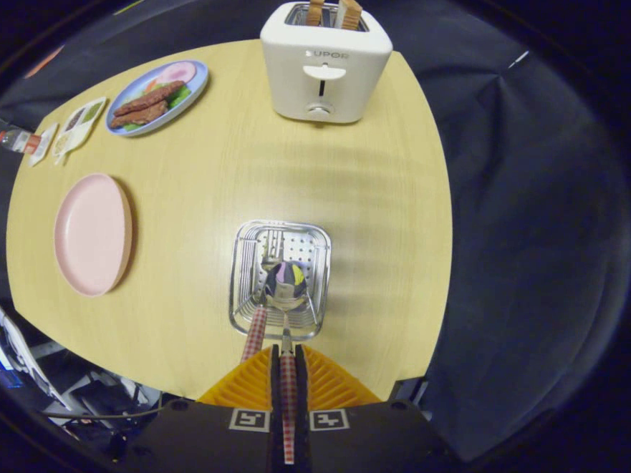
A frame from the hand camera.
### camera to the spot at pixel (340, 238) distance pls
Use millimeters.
285 millimeters.

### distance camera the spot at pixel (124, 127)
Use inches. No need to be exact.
Approximately 10 inches.

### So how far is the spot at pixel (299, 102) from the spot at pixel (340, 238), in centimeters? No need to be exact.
It comes to 20 centimeters.

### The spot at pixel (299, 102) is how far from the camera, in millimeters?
Its depth is about 239 millimeters.

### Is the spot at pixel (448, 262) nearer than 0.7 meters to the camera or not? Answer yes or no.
yes

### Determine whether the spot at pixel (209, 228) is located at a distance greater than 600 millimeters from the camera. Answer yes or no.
no

